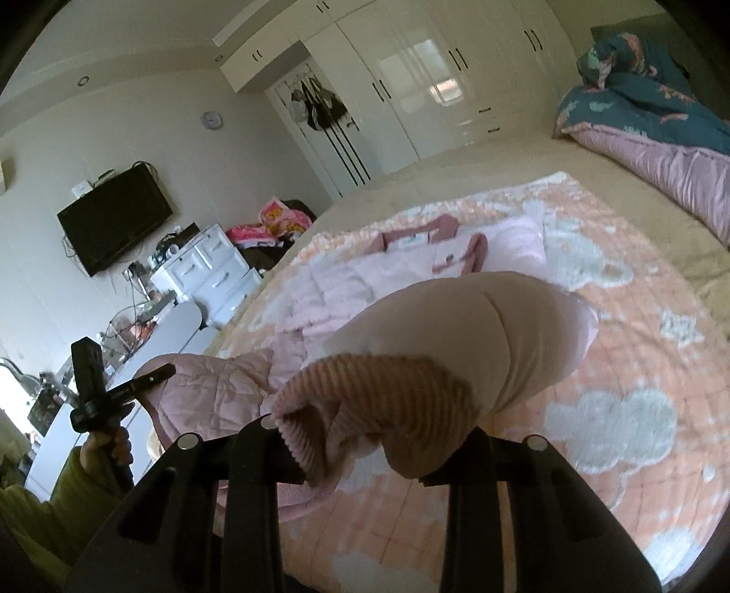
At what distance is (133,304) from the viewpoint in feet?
4.221

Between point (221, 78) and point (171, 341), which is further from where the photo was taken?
point (221, 78)

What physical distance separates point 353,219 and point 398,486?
107.0 centimetres

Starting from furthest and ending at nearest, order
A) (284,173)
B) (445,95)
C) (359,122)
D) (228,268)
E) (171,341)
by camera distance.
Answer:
(284,173) → (359,122) → (445,95) → (228,268) → (171,341)

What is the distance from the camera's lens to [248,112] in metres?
2.475

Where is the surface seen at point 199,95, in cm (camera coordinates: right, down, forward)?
(-165.2, -205.7, 188.0)

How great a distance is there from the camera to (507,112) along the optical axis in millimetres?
1862

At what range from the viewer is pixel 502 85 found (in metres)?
1.704

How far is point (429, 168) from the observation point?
132.4 cm

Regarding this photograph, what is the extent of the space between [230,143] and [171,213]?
3.692 feet

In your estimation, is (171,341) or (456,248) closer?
(456,248)

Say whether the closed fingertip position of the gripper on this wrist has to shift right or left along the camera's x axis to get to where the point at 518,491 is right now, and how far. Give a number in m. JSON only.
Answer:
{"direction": "right", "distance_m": 0.040}

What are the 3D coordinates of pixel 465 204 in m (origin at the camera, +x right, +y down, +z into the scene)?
(0.270, -0.252, 0.679)

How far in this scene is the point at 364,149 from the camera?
297.1 centimetres

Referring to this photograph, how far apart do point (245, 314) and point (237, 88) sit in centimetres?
305.2

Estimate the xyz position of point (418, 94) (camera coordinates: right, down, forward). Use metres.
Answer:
(0.502, -1.878, 2.017)

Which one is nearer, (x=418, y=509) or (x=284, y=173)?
(x=418, y=509)

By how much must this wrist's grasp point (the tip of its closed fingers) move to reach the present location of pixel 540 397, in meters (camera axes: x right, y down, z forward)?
(0.155, 0.050, 0.071)

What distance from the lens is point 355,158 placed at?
3098mm

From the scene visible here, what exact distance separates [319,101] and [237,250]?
2.188m

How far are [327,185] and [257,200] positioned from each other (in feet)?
4.253

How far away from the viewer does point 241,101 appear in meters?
2.381

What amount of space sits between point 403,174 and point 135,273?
1764mm

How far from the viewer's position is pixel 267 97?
2.763 m

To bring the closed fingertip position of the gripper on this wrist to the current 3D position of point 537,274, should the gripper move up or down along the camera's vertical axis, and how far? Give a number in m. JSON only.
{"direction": "up", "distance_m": 0.070}

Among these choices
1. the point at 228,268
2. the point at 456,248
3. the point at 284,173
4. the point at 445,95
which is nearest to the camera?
the point at 456,248

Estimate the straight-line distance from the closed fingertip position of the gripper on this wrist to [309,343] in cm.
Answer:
37.8
